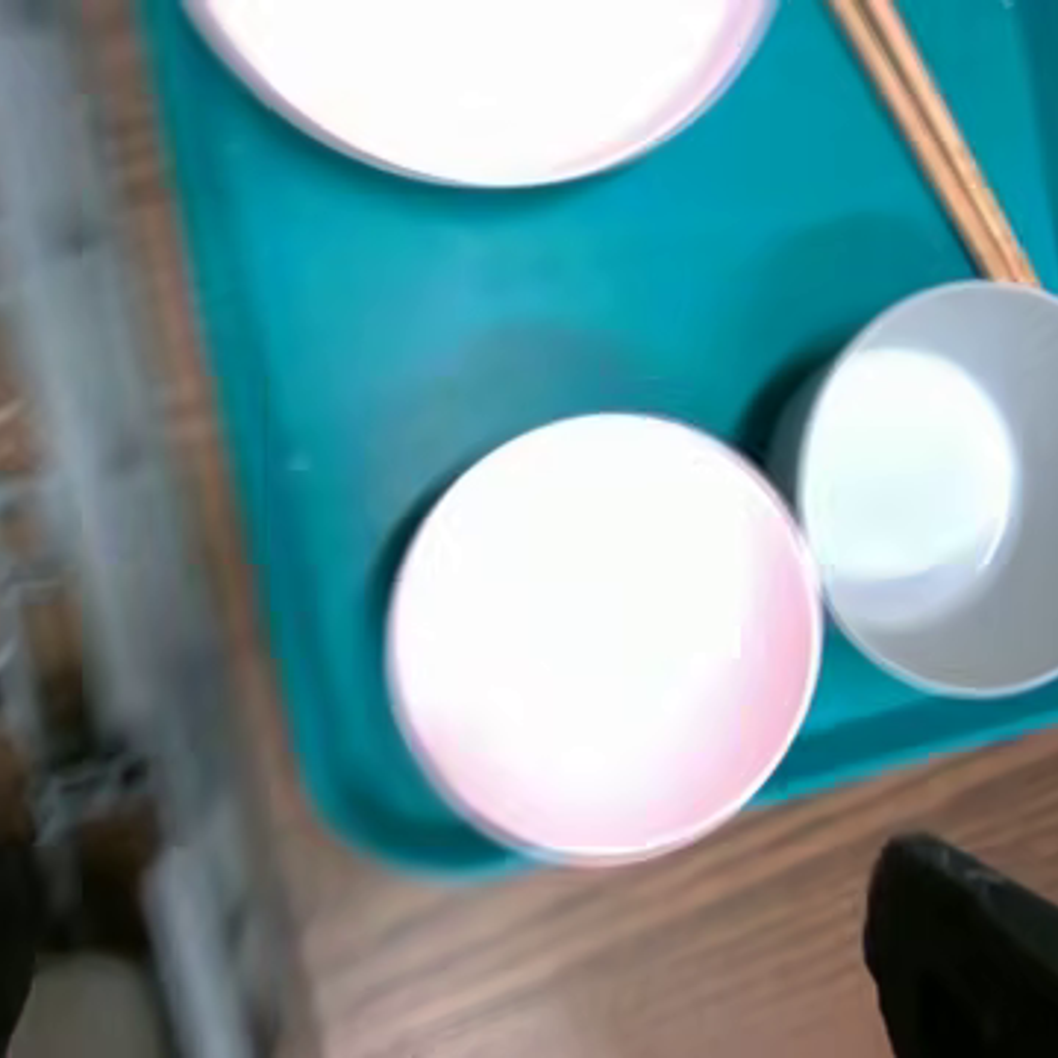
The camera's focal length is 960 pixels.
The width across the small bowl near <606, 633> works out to 12.1 cm.
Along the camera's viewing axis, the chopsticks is 31.9 cm out.
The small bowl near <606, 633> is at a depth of 30.0 cm.
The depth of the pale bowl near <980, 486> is 32.6 cm.
